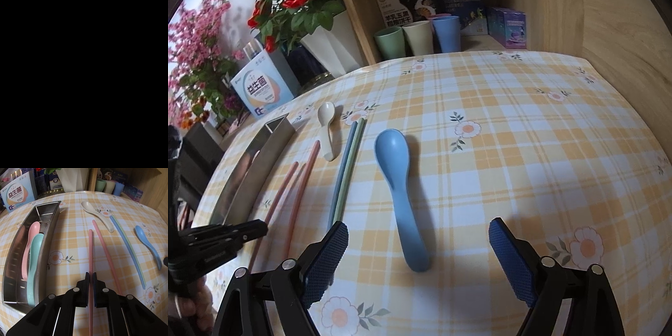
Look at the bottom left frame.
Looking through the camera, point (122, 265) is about 0.15 m away.
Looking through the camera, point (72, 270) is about 0.14 m away.
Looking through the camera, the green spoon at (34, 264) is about 0.13 m away.
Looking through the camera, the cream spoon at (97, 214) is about 0.20 m away.
